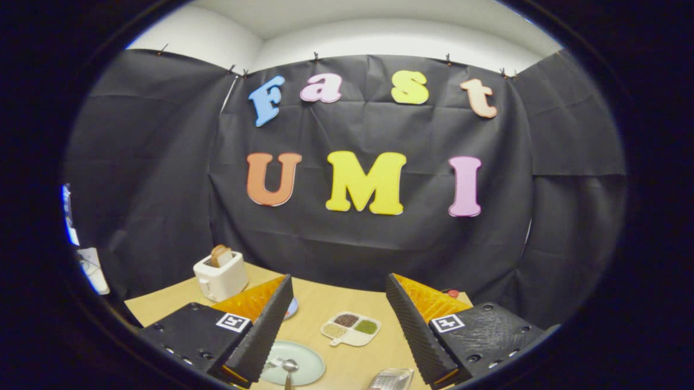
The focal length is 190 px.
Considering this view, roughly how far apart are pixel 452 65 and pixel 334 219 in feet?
4.00

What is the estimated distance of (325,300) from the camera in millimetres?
623

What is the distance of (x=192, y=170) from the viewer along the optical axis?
80.2cm

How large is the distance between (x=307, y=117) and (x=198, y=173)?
73.2 centimetres

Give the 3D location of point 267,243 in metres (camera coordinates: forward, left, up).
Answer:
(0.896, 0.412, -0.289)

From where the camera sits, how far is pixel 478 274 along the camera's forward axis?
2.372ft

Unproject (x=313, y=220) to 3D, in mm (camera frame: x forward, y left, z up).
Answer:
(852, 150, -136)

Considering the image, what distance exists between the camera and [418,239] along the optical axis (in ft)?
2.57

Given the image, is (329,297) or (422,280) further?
(422,280)

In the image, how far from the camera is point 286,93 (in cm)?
85.6

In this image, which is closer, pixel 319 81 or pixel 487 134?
pixel 487 134

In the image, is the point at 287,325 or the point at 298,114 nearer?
the point at 287,325

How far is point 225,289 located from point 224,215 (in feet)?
1.96

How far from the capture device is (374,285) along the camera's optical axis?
2.677 ft

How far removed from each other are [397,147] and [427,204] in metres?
0.31

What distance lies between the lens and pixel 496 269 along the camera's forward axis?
2.296ft

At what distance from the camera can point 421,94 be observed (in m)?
0.77

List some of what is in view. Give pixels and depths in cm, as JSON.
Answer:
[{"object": "wooden table", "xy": [318, 307], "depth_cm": 56.7}]
